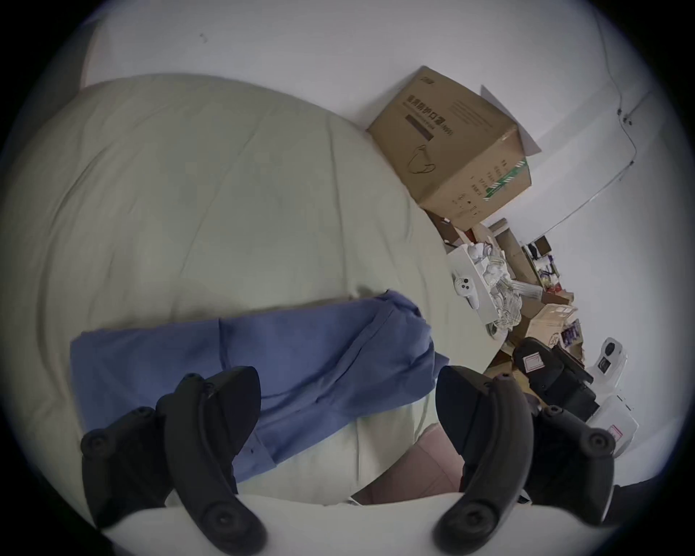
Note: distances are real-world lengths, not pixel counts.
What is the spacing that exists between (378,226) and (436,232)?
0.339 meters

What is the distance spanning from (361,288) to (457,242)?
0.658 metres

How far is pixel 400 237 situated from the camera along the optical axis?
487mm

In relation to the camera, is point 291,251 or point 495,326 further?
point 495,326

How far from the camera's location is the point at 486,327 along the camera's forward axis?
0.593 metres

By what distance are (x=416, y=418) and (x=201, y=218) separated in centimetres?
42.5

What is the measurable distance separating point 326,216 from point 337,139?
425mm

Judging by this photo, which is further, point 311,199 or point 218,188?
point 311,199

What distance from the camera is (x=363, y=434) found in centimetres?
21.0

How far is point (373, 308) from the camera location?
0.865ft

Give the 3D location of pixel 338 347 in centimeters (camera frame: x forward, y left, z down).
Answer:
(22.8, 1.1, 7.8)

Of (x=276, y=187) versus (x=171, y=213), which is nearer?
(x=171, y=213)

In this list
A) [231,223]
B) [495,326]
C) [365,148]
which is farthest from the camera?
[365,148]

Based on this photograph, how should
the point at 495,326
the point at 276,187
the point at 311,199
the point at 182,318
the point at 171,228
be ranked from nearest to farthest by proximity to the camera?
the point at 182,318
the point at 171,228
the point at 276,187
the point at 311,199
the point at 495,326

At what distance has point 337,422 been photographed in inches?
7.58

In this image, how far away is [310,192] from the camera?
36.6 centimetres

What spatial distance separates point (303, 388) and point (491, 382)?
18.0cm

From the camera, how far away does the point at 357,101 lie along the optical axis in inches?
30.00

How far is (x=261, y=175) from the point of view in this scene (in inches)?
12.29

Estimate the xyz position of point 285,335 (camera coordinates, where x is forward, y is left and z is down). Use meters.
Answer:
(0.204, 0.065, 0.059)

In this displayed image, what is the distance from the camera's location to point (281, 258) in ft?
0.870

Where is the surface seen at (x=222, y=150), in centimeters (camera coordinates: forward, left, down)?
(28.4, 23.0, -23.7)

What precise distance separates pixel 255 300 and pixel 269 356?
0.221ft
